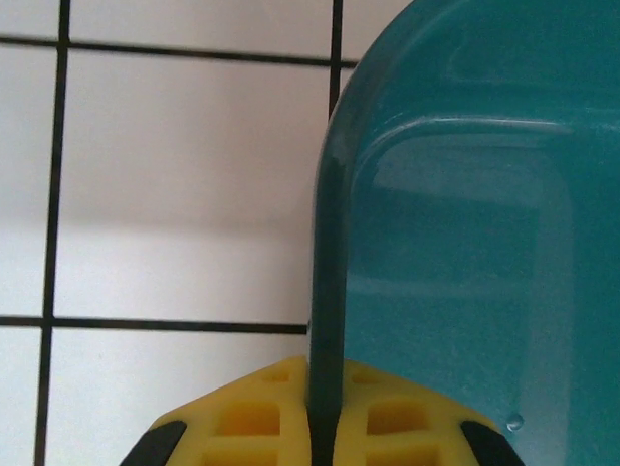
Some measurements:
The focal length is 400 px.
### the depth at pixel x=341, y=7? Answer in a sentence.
The z-distance from the camera to pixel x=341, y=7 is 0.151 m.

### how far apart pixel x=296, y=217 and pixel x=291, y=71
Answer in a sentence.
The vector from pixel x=296, y=217 to pixel x=291, y=71 has a length of 0.055 m.

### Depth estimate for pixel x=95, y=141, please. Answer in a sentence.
In camera coordinates, pixel x=95, y=141 has a depth of 0.143 m.

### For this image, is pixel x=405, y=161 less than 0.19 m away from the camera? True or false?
True

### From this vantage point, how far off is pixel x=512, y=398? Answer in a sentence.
The distance from the camera to pixel x=512, y=398 is 0.149 m.

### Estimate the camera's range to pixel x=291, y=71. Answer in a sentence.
The estimated depth of pixel x=291, y=71 from the camera is 0.149 m.

